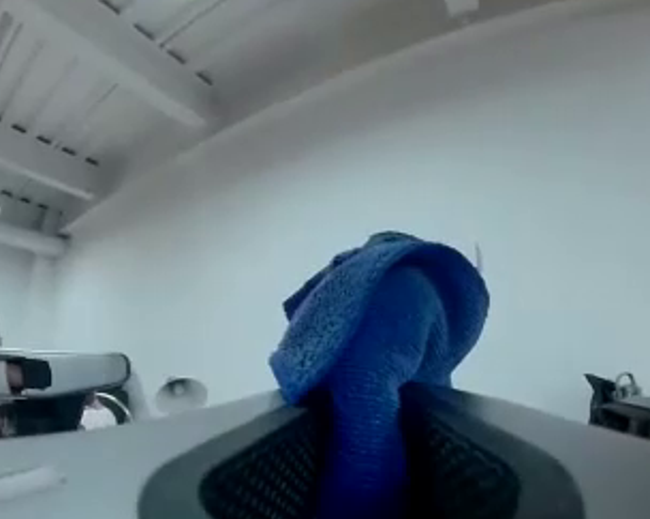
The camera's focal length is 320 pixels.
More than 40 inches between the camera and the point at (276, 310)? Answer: Yep.
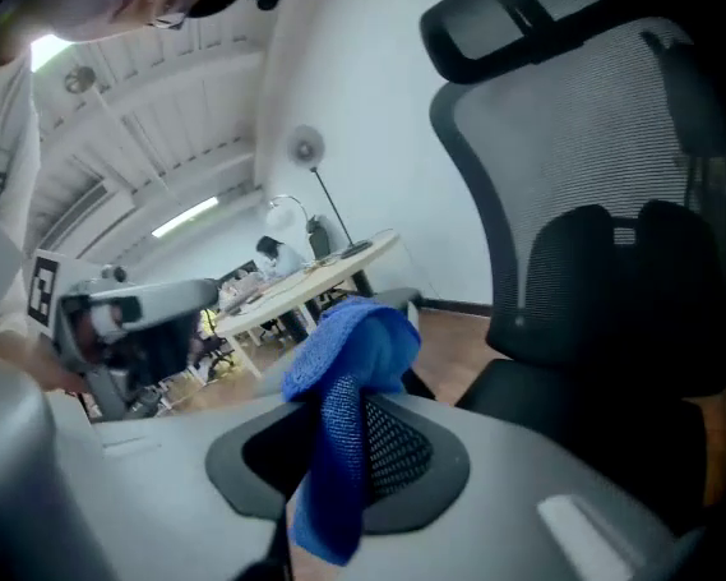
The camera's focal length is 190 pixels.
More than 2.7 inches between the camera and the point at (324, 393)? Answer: Yep.
